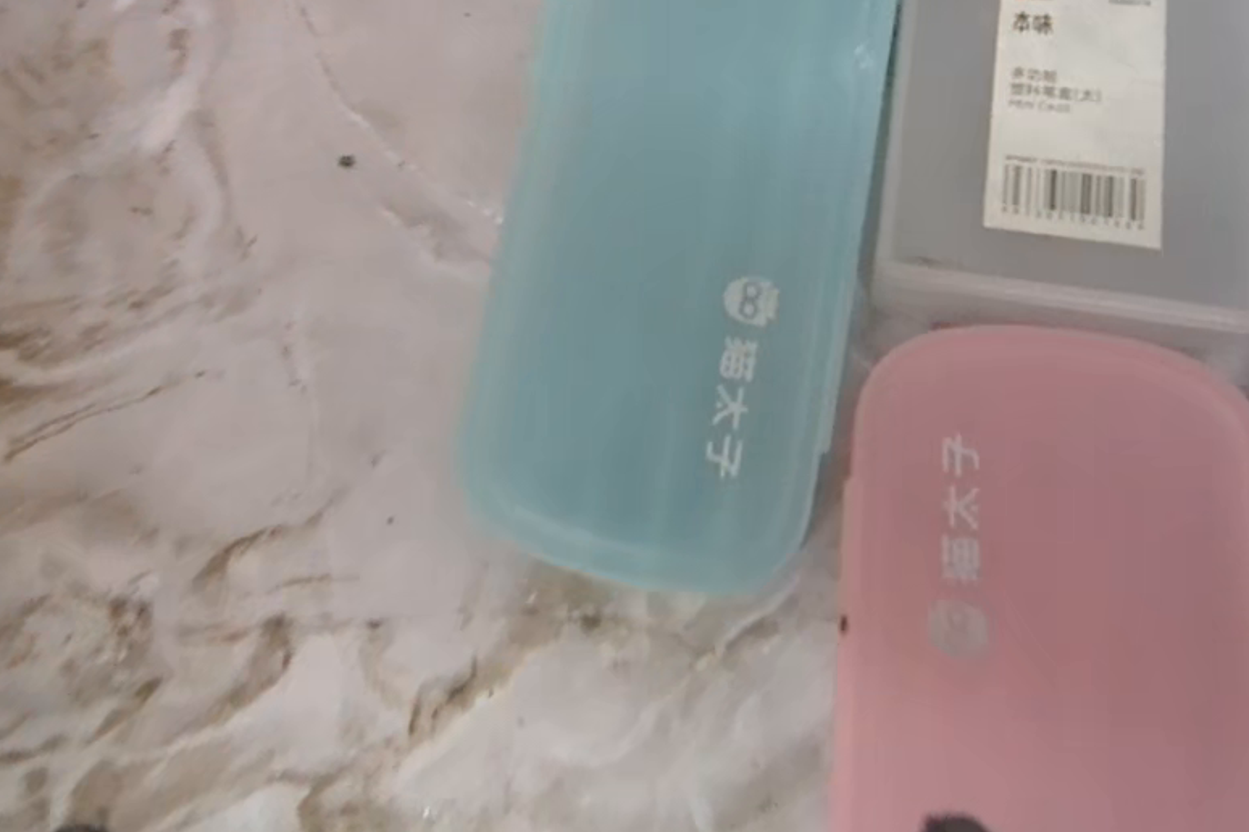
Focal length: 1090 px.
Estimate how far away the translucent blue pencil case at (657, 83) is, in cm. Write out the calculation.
Physical span ≈ 7.7 cm
Endpoints: (534, 59), (877, 127)
Span in the image = sqrt((877 - 534)^2 + (127 - 59)^2) = 350 px
Depth = focal length * physical span / span in the image = 1090 * 7.7 / 350 = 24.0 cm
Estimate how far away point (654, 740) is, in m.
0.218
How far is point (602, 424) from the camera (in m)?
0.222
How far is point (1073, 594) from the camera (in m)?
0.197
